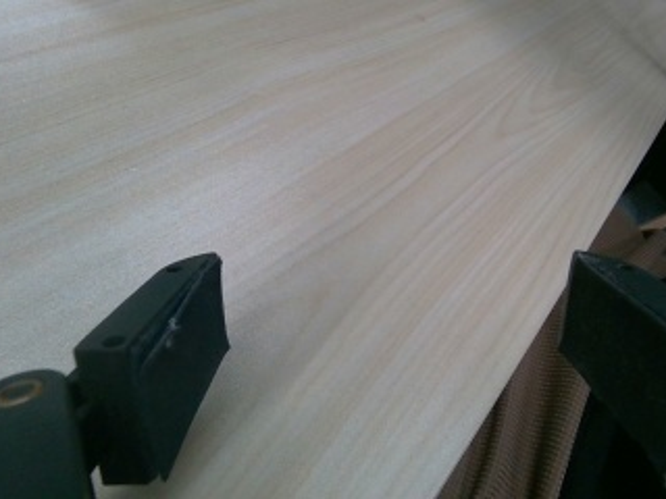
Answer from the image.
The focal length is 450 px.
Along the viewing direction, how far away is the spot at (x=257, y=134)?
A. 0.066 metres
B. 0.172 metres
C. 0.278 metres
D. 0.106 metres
B
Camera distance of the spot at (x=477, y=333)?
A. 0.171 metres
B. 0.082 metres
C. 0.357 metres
A
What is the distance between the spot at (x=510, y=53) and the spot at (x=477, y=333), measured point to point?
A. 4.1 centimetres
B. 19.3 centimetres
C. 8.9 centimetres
B
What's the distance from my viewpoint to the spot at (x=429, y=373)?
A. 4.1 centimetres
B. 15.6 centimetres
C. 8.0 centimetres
B
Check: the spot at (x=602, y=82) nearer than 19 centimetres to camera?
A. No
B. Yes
A
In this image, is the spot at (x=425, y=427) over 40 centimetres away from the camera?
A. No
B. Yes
A
